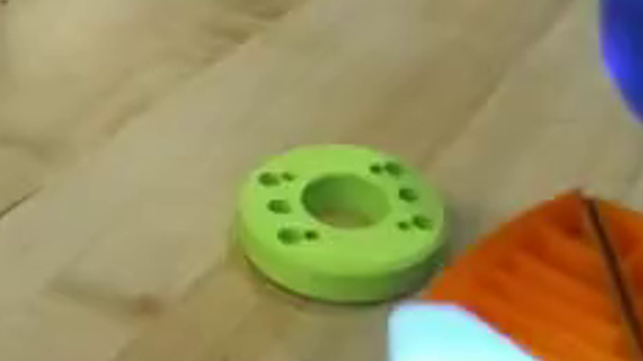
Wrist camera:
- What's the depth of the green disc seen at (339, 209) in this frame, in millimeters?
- 448 mm
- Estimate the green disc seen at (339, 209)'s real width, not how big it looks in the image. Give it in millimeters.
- 87 mm
